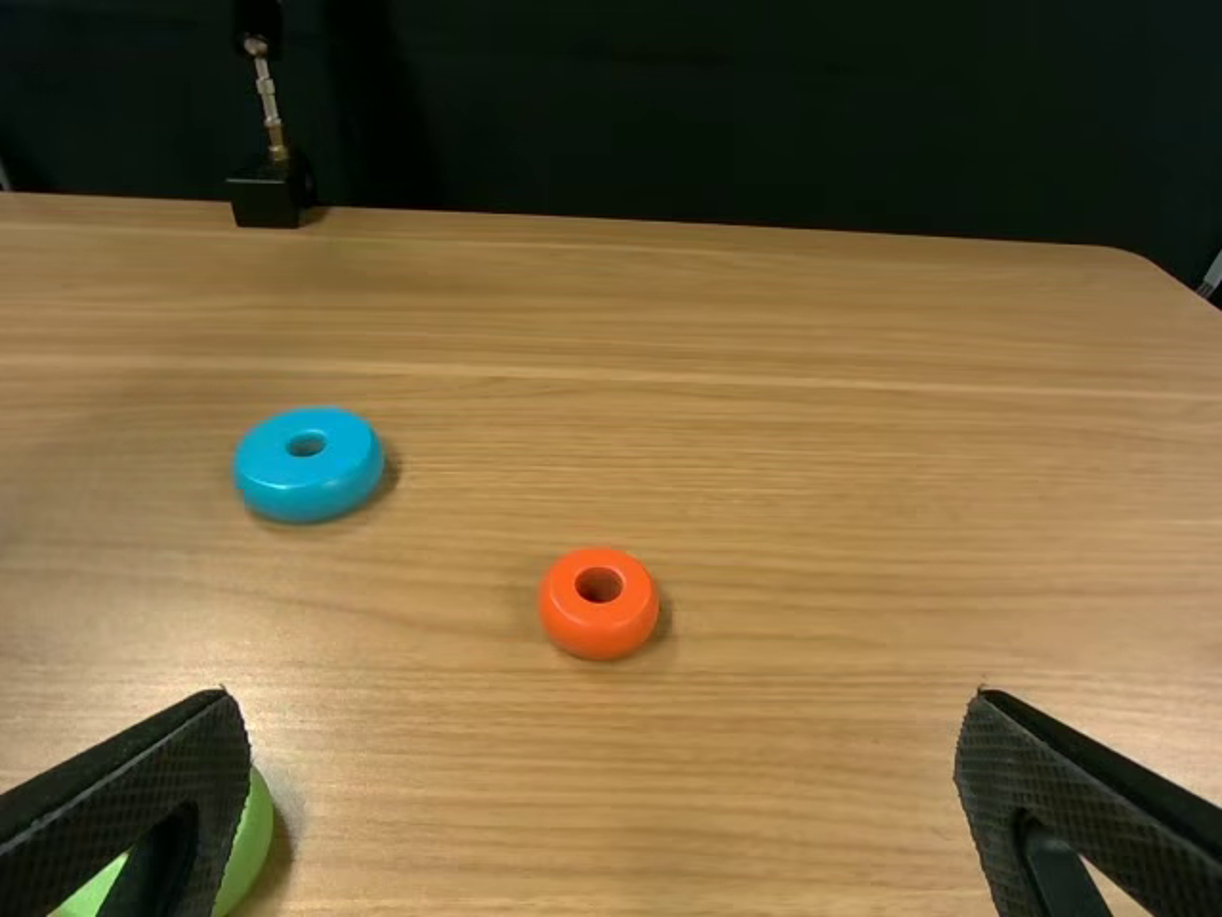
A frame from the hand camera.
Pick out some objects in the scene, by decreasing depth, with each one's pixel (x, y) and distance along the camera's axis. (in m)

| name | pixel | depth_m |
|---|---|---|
| black block | [266, 193] | 0.536 |
| blue ring | [308, 465] | 0.310 |
| orange ring | [602, 604] | 0.260 |

